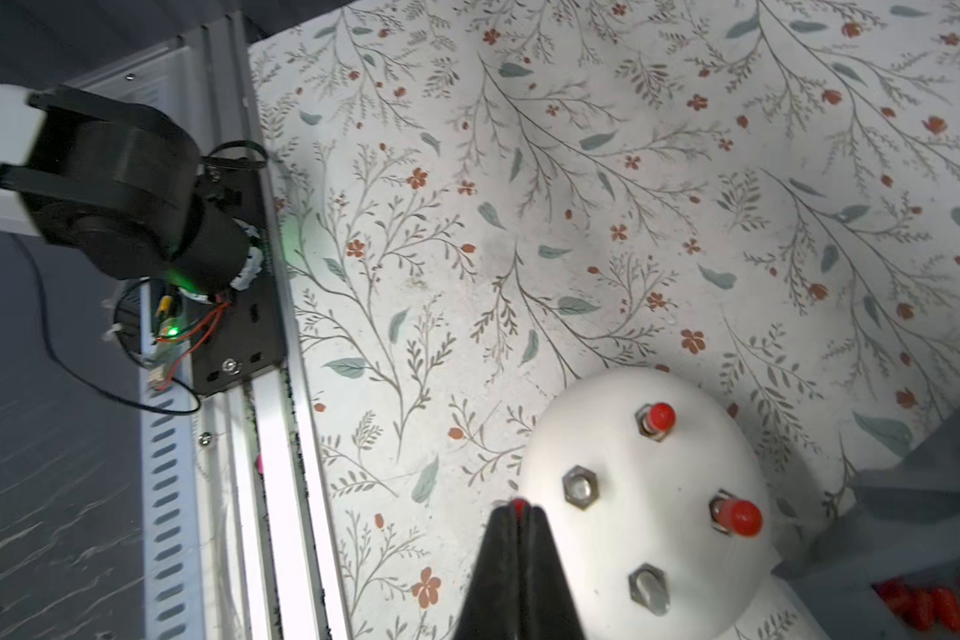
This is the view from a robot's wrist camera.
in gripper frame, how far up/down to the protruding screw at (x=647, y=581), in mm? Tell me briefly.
It's 74 millimetres down.
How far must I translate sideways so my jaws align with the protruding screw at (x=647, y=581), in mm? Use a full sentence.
Compared with the fingertips, the protruding screw at (x=647, y=581) sits off to the side by 45 millimetres to the right.
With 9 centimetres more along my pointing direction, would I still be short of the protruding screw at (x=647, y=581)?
no
